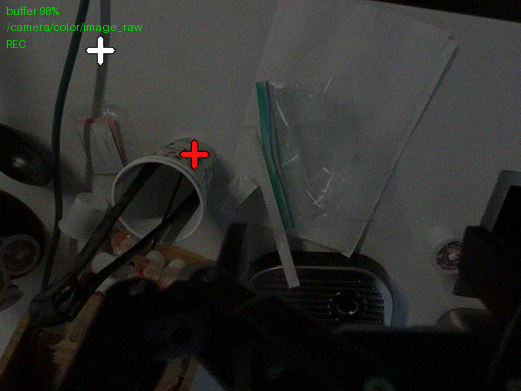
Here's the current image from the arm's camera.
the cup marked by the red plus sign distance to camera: 0.425 metres
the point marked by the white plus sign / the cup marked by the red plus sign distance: 0.160 metres
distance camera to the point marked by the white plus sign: 0.449 metres
